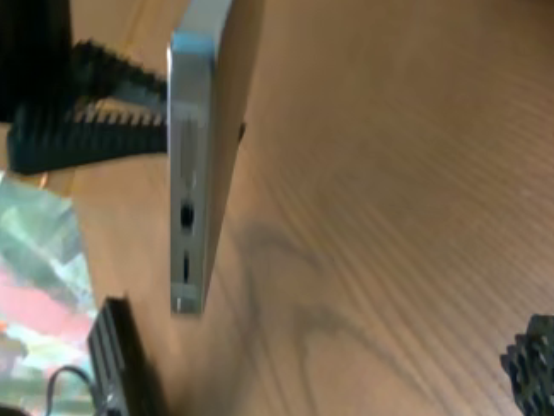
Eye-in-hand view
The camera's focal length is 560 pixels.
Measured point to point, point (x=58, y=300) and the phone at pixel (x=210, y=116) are 38.5 inches apart.
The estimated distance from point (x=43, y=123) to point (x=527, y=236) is 7.7 inches.
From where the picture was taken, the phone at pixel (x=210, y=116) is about 4.0 inches away.
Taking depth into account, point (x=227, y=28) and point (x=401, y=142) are 8.6 inches apart.
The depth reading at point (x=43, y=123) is 7.4 inches.
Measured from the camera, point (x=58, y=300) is 38.6 inches away.
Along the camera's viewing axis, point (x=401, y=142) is 12.0 inches out.
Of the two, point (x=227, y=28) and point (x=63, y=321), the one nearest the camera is point (x=227, y=28).
